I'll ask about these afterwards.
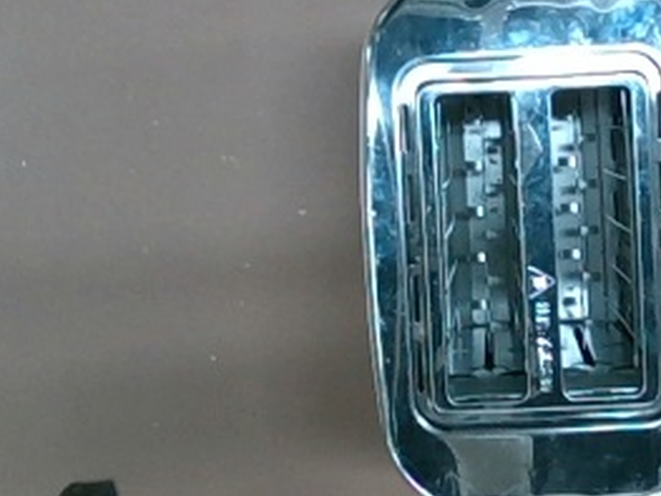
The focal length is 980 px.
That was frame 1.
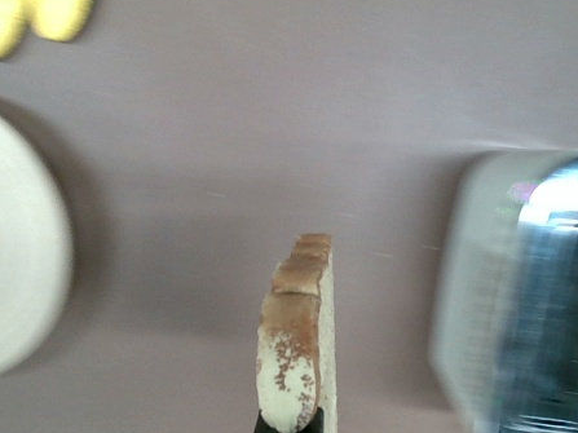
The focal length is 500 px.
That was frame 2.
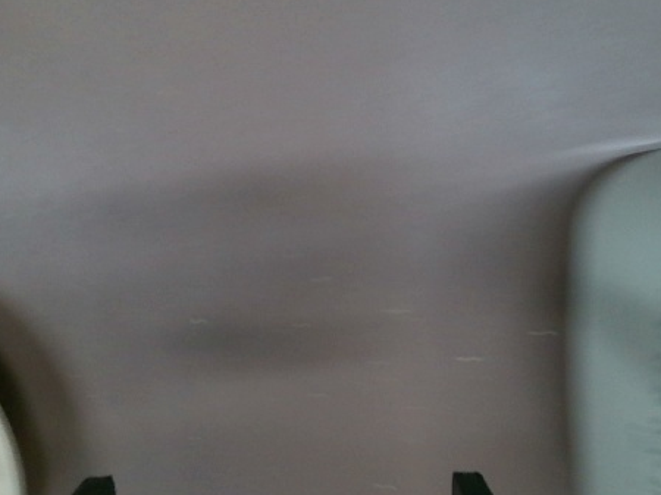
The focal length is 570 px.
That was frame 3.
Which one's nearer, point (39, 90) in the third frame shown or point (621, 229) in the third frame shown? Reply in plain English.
Of point (39, 90) in the third frame shown and point (621, 229) in the third frame shown, the lower depth value goes to point (621, 229) in the third frame shown.
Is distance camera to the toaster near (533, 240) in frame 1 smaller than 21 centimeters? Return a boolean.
False
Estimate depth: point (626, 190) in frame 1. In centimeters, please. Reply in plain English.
The camera sees point (626, 190) in frame 1 at a depth of 43.6 centimeters.
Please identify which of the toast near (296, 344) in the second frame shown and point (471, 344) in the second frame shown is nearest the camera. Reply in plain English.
Of the toast near (296, 344) in the second frame shown and point (471, 344) in the second frame shown, nearest the camera position is the toast near (296, 344) in the second frame shown.
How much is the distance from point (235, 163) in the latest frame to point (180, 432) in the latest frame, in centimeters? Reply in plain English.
The distance from point (235, 163) in the latest frame to point (180, 432) in the latest frame is 19.8 centimeters.
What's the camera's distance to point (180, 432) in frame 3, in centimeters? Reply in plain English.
The distance from the camera to point (180, 432) in frame 3 is 40.4 centimeters.
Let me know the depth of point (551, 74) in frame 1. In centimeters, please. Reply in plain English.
From where the picture was taken, point (551, 74) in frame 1 is about 42.0 centimeters away.
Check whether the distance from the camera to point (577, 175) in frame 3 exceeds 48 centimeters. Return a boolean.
False
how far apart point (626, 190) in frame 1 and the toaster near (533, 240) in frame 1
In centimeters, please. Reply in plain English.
The estimated distance from the toaster near (533, 240) in frame 1 to point (626, 190) in frame 1 is 5.0 centimeters.
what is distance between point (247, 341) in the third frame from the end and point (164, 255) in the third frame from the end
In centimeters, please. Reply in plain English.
The 3D distance between point (247, 341) in the third frame from the end and point (164, 255) in the third frame from the end comes to 7.7 centimeters.
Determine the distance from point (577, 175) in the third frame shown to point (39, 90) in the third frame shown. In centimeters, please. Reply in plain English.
Measured point to point, point (577, 175) in the third frame shown and point (39, 90) in the third frame shown are 34.6 centimeters apart.
